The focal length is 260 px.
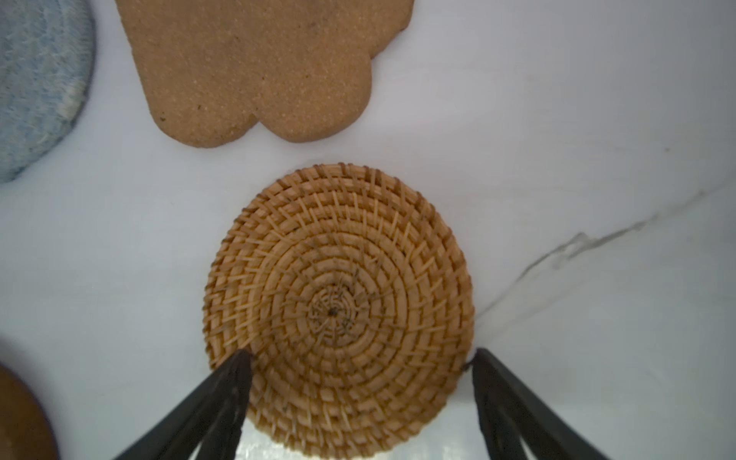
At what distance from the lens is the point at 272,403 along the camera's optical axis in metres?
0.099

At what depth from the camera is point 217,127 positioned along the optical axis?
4.08 inches

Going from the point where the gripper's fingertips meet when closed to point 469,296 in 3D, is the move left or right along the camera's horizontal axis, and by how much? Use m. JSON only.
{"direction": "right", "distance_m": 0.041}

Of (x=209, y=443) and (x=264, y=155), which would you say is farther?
(x=264, y=155)

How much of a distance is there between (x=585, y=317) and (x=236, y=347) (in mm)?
137

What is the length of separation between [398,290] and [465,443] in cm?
6.2

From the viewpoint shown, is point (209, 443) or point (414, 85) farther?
point (414, 85)

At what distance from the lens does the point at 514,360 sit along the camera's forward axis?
0.101 m

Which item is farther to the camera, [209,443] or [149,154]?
[149,154]

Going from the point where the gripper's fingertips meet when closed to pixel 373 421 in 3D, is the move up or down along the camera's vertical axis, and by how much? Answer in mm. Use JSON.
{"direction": "down", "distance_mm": 20}

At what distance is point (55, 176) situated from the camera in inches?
4.37

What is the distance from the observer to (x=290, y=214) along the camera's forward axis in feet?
0.330

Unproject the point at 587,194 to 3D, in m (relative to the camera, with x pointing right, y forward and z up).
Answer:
(0.091, 0.103, 0.010)

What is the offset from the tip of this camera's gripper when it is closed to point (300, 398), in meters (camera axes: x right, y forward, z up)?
(-0.023, 0.003, -0.013)

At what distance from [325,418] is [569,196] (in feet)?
0.411

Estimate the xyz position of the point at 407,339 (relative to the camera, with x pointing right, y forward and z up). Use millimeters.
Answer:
(18, 97, -42)

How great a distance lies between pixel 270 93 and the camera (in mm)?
103

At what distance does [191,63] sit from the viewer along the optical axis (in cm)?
10.5

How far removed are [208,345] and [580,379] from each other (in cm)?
14.6

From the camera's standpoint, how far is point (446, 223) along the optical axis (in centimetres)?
10.5

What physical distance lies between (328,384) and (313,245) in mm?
50

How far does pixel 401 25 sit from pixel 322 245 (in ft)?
0.288

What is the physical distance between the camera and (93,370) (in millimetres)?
106

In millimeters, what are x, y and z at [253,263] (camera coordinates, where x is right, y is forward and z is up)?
(-41, 100, -15)

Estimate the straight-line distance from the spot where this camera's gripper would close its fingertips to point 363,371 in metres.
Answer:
0.003
